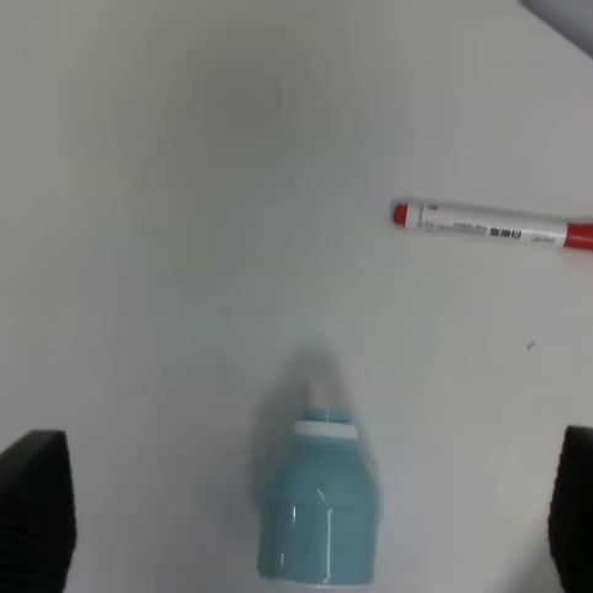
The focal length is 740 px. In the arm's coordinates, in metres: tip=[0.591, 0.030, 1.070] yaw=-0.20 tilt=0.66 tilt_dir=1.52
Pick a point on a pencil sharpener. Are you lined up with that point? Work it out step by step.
Pencil sharpener: pixel (318, 517)
Going straight down, the gripper lands at: (363, 499)
Offset right in the image ≈ -0.022 m
Offset up in the image ≈ -0.008 m
Image right, in the arm's axes = (cos(yaw), sin(yaw)) = (cos(-0.20), sin(-0.20)) = (0.980, -0.199)
Image up, in the arm's axes = (-sin(yaw), cos(yaw)) = (0.199, 0.980)
Move = offset right × image right + offset up × image up = -0.022 × (0.980, -0.199) + (-0.008) × (0.199, 0.980) = (-0.023, -0.003) m
Target = tip + move = (0.591, 0.030) + (-0.023, -0.003) = (0.568, 0.027) m
Distance to move = √((-0.023)² + (-0.003)²) = 0.023 m
Lined up (within 0.02 m)? 0.023 ≥ 0.02, so no
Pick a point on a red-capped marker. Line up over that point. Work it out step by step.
Red-capped marker: pixel (513, 226)
Going straight down, the gripper lands at: (363, 499)
Offset right in the image ≈ 0.097 m
Offset up in the image ≈ 0.164 m
Image right, in the arm's axes = (cos(yaw), sin(yaw)) = (cos(-0.20), sin(-0.20)) = (0.980, -0.199)
Image up, in the arm's axes = (-sin(yaw), cos(yaw)) = (0.199, 0.980)
Move = offset right × image right + offset up × image up = 0.097 × (0.980, -0.199) + 0.164 × (0.199, 0.980) = (0.128, 0.141) m
Target = tip + move = (0.591, 0.030) + (0.128, 0.141) = (0.719, 0.171) m
Distance to move = √(0.128² + 0.141²) = 0.190 m
Lined up to begin with (within 0.02 m)? 0.190 ≥ 0.02, so no
